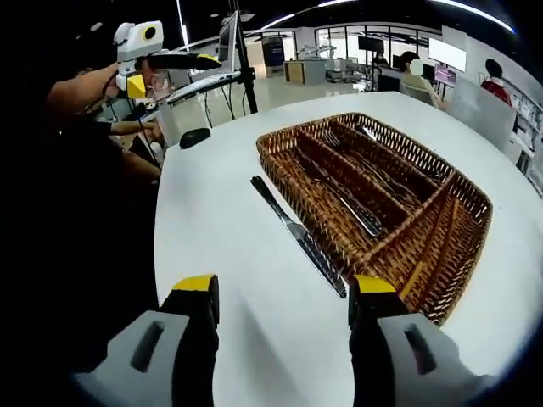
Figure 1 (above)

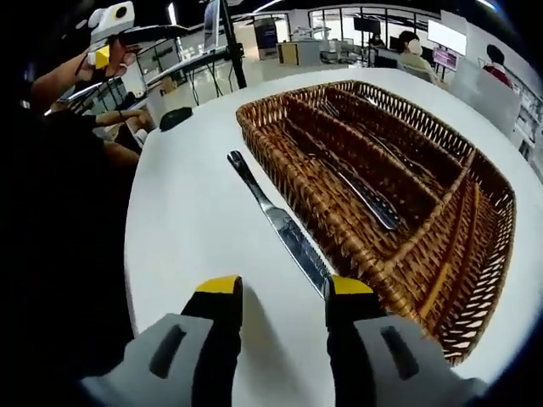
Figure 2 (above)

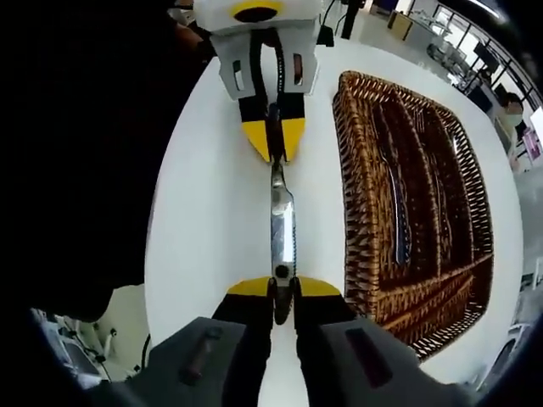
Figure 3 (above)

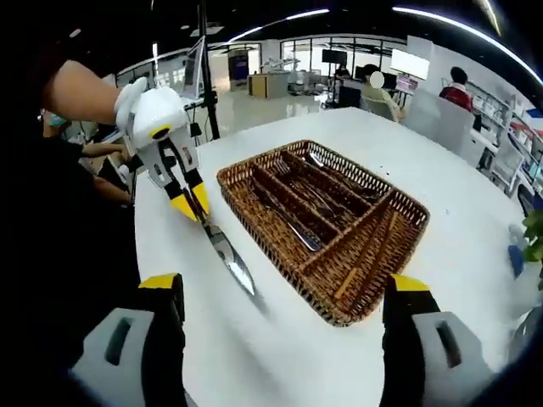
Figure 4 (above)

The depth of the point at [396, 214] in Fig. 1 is 0.6 ft.
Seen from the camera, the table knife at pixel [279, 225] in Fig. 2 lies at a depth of 0.5 ft.
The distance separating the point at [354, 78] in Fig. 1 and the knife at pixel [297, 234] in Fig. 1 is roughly 19.5 ft.
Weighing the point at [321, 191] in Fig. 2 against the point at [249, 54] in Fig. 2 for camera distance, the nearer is the point at [321, 191] in Fig. 2.
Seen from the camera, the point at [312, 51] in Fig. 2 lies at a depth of 11.8 ft.
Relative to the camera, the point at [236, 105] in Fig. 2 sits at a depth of 1.2 ft.
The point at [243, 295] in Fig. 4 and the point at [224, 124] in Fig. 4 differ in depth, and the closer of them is the point at [243, 295] in Fig. 4.
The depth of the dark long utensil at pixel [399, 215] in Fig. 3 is 0.6 ft.
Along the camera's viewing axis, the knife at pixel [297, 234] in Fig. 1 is 0.7 ft out.
